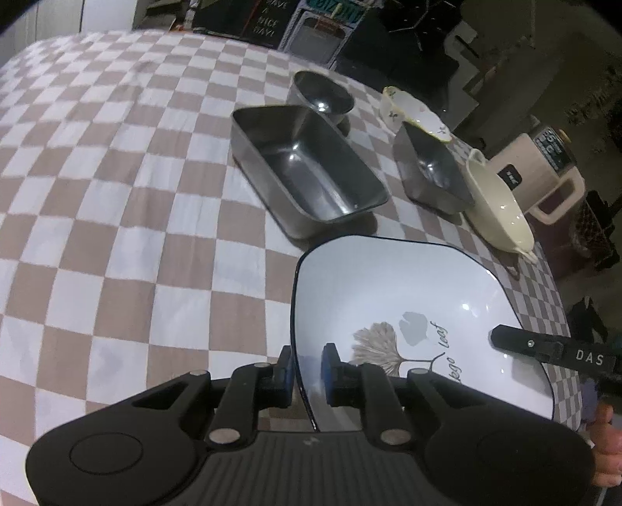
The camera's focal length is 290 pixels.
[request] distance the spot at pixel x=101, y=282 and the worktop at x=116, y=218
I need it in centimeters. A rough figure will do.
[reply] Around 5 cm, point to point.
[request] I'd like to know the distance between the white squarish dish at x=408, y=296 and the spot at pixel x=484, y=95. I need it in centimeters. A rough figure will do.
[reply] The distance is about 274 cm.
[request] Is the distance from the camera to the white squarish dish at x=408, y=296 smaller than the distance from the camera to the spot at pixel x=355, y=346? Write 1 for yes and 0 for no.
[reply] 0
